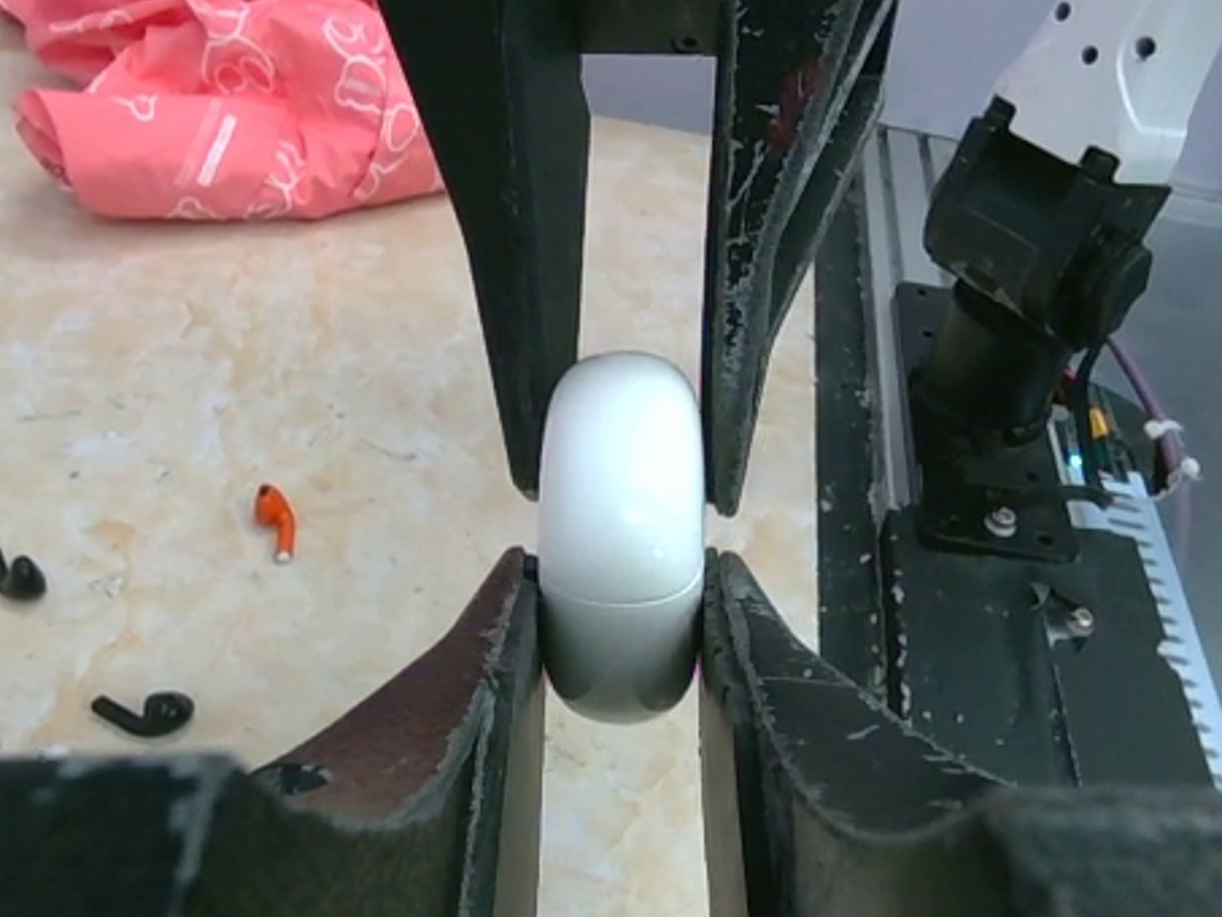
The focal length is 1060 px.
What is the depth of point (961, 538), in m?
0.453
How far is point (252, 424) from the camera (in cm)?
45.8
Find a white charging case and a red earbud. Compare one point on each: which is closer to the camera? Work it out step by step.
White charging case: pixel (627, 473), depth ≈ 12.6 cm
Red earbud: pixel (276, 519), depth ≈ 41.3 cm
Depths: 12.6 < 41.3
Closer: white charging case
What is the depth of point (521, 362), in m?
0.143
